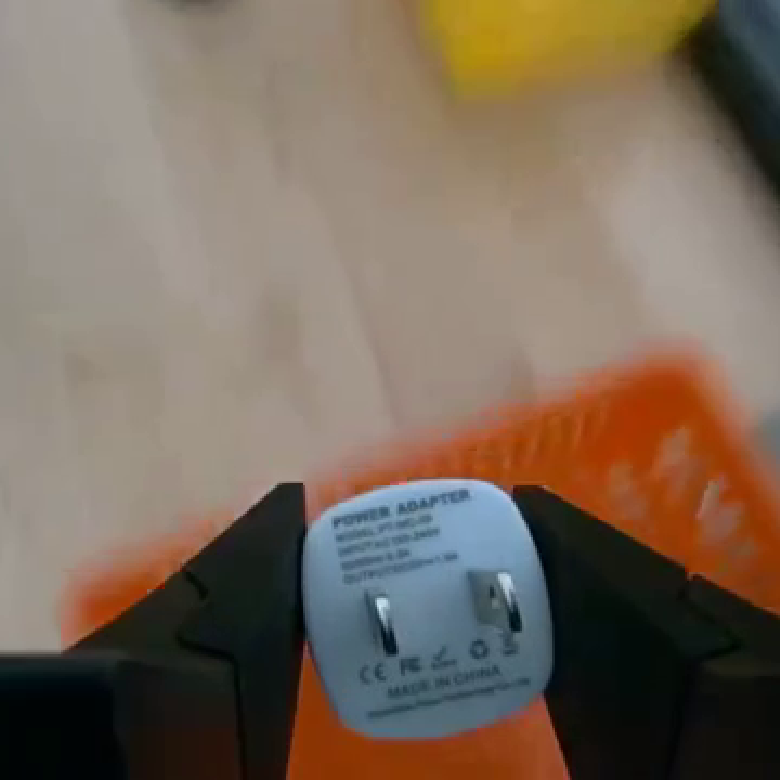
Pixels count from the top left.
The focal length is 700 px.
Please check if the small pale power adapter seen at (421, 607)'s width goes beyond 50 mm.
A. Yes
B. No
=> B.
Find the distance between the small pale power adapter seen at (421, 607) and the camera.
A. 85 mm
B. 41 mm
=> A.
